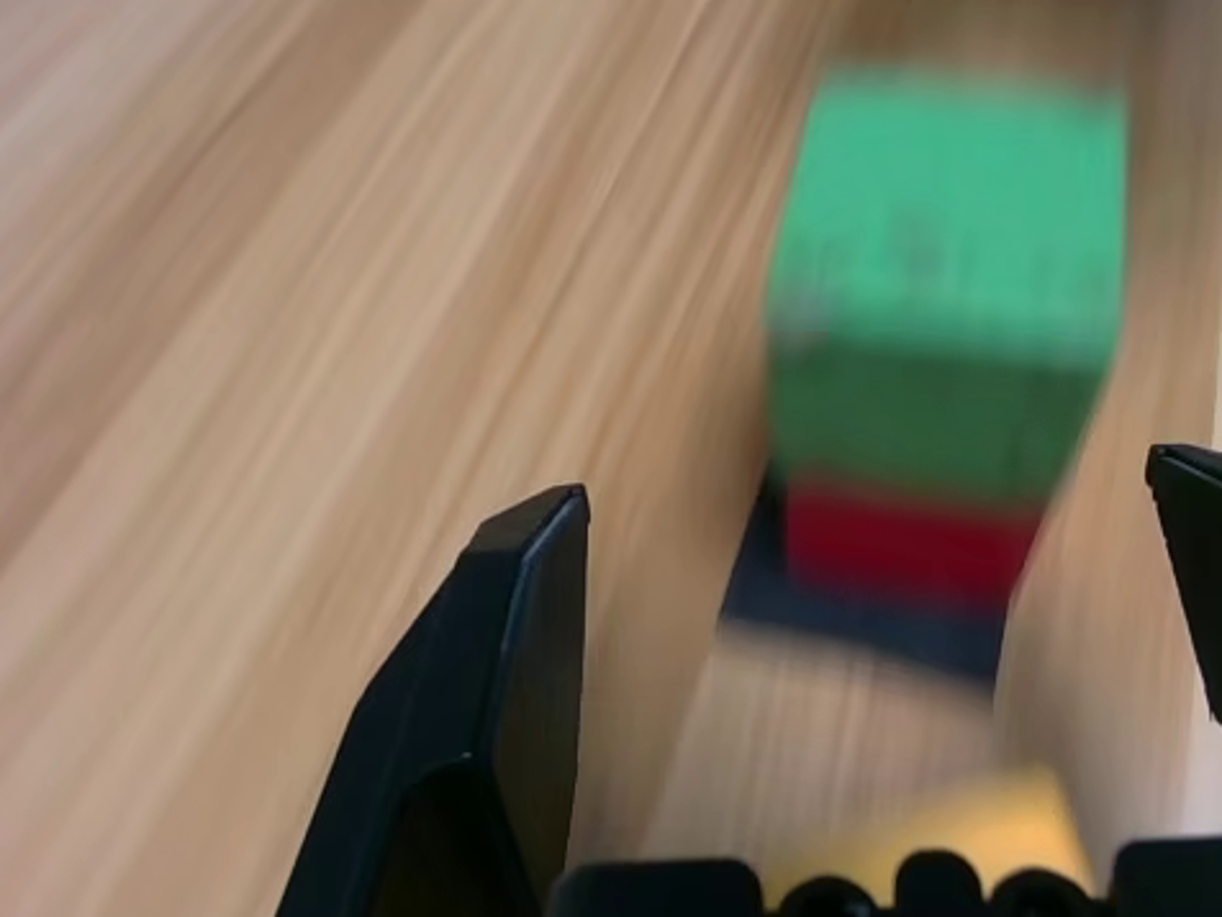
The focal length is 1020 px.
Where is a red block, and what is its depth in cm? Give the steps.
Pixel: (853, 538)
Endpoints: (785, 533), (1025, 558)
Size in pixels = √((1025 - 785)² + (558 - 533)²) = 241 px
Real size ≈ 4.0 cm
Depth = focal length · real size / size in pixels = 1020 · 4.0 / 241 = 16.9 cm
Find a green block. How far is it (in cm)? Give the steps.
Pixel: (943, 306)
Endpoints: (772, 271), (1120, 302)
Size in pixels = √((1120 - 772)² + (302 - 271)²) = 349 px
Real size ≈ 4.1 cm
Depth = focal length · real size / size in pixels = 1020 · 4.1 / 349 = 12.0 cm
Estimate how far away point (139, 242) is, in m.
0.23
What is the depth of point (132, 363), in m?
0.21
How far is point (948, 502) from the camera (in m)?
0.15
